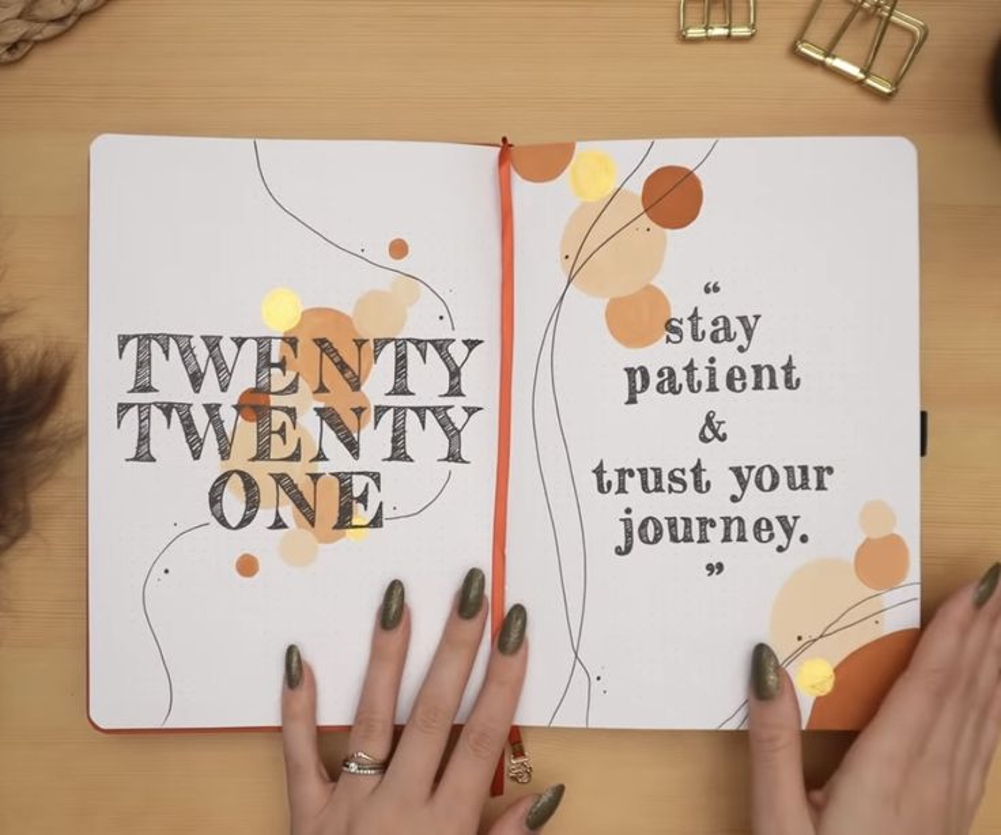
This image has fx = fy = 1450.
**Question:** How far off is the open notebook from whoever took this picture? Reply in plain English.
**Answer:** Judging by eye, the open notebook is 20.2 inches from the camera.

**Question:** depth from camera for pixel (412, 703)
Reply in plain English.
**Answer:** The estimated depth of pixel (412, 703) from the camera is 20.1 inches.

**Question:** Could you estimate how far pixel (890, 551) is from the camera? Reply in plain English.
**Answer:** The camera sees pixel (890, 551) at a depth of 20.0 inches.

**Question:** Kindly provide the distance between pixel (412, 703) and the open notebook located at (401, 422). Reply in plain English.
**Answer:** The straight-line distance between pixel (412, 703) and the open notebook located at (401, 422) is 3.9 inches.

